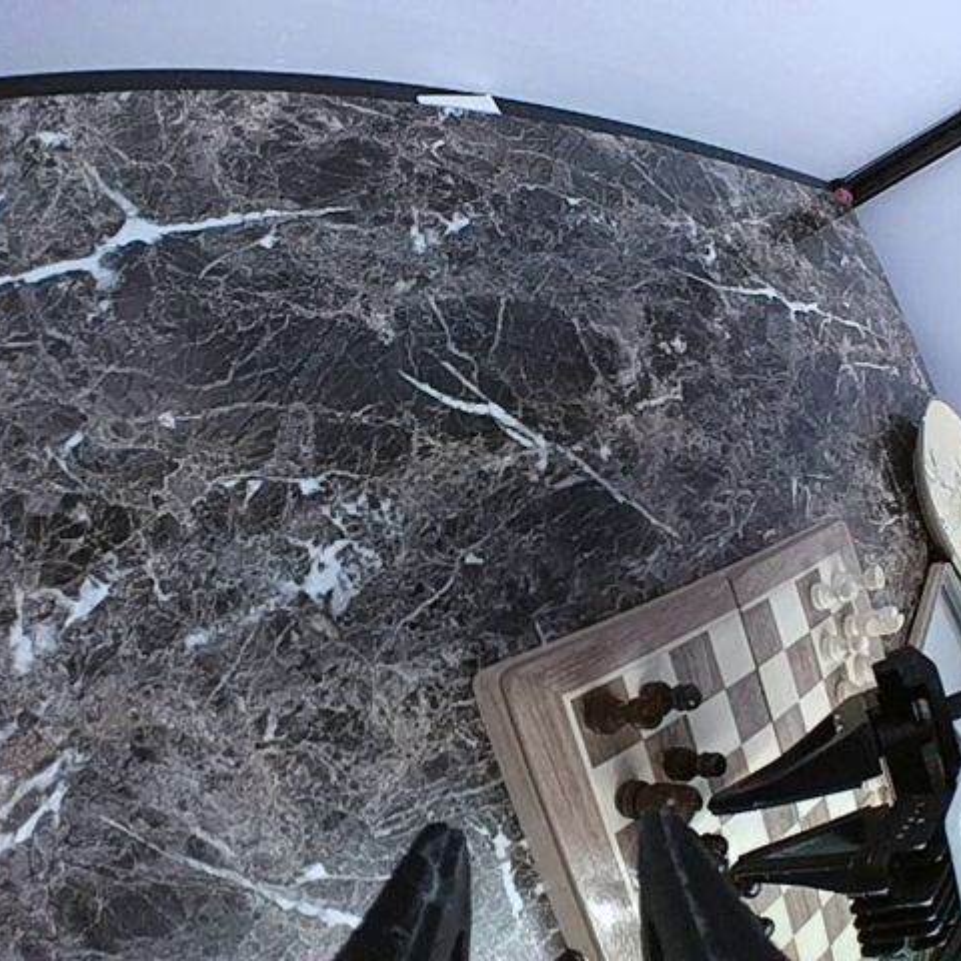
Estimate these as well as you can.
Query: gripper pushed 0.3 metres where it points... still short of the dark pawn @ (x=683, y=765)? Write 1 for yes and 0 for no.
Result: 0
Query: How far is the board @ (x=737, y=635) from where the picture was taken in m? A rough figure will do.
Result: Roughly 0.33 metres
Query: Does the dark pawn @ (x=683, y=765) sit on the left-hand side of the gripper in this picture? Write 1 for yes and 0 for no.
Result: 0
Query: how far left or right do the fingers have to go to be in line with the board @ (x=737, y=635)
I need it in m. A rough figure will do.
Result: 0.10 metres to the right
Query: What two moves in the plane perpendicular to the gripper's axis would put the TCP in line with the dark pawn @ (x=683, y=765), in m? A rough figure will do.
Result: 0.06 metres to the right / 0.14 metres down
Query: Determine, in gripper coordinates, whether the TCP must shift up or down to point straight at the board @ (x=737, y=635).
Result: Down
